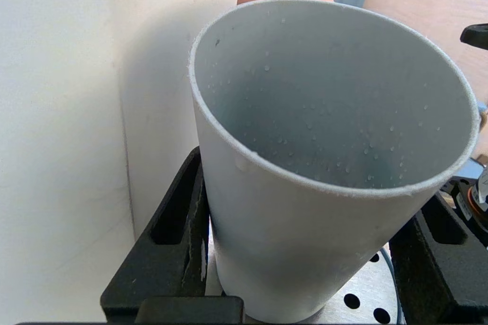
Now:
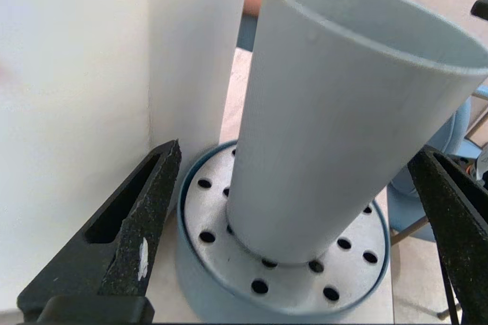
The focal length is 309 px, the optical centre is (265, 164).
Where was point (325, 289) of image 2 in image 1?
out of view
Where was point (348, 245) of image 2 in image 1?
[356, 303]
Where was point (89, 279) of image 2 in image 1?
on the gripper
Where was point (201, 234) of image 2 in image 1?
hidden
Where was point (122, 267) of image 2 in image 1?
on the gripper
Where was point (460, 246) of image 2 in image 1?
on the gripper
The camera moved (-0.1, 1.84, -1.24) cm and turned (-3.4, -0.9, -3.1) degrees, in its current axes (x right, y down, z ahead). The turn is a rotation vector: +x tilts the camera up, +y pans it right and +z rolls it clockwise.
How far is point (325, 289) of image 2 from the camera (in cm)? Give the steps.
Match in image 1: out of view, so can't triangulate
Estimated depth ≈ 15.4 cm
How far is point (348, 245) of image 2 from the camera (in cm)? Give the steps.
Match in image 1: (356, 303)
Lens distortion: small
Without the rotation = (356, 303) rotated by (3.4, 0.9, 3.1) degrees = (352, 287)
Parallax in y = 287 - 245 = 42 px
Pixels from centre = 287 - 164 = 123 px
Depth = (focal length * move down - pixels from centre * move ahead) / parallax = (309 * 1.84 - 123 * (-1.24)) / 42 = (568.56 - (-152.52)) / 42 = 721.08 / 42 = 17.2 cm
